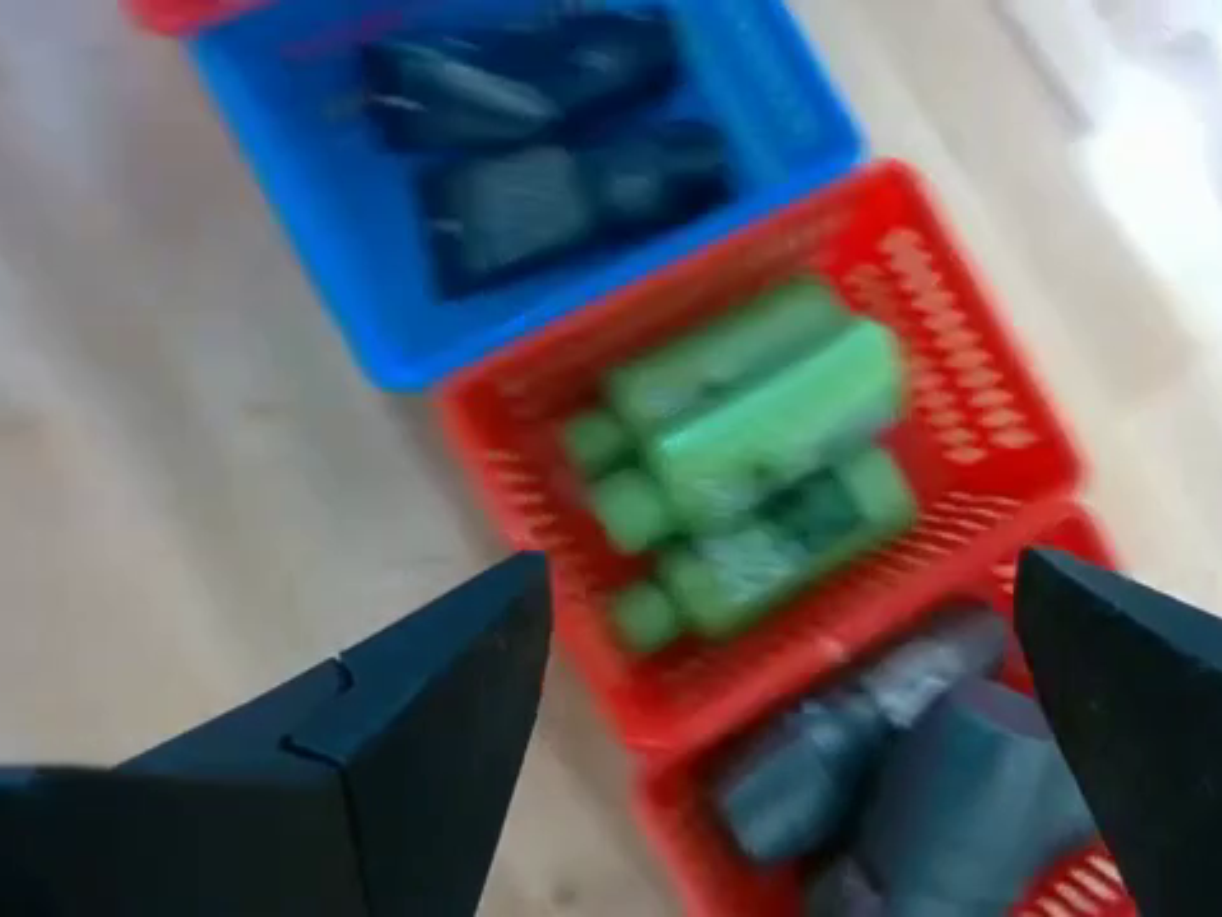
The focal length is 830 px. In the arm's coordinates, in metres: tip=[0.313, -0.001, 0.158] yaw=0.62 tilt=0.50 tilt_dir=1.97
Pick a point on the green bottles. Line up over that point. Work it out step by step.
Green bottles: pixel (742, 459)
Where the gripper would land: (705, 580)
Offset right in the image ≈ 0.008 m
Offset up in the image ≈ 0.034 m
Image right, in the arm's axes = (cos(yaw), sin(yaw)) = (cos(0.62), sin(0.62)) = (0.814, 0.581)
Image up, in the arm's axes = (-sin(yaw), cos(yaw)) = (-0.581, 0.814)
Move = offset right * image right + offset up * image up = 0.008 * (0.814, 0.581) + 0.034 * (-0.581, 0.814) = (-0.013, 0.032) m
New position = tip + move = (0.313, -0.001) + (-0.013, 0.032) = (0.300, 0.031) m
Distance to move = sqrt((-0.013)^2 + 0.032^2) = 0.035 m
Lined up already (within 0.02 m)? 0.035 >= 0.02, so no
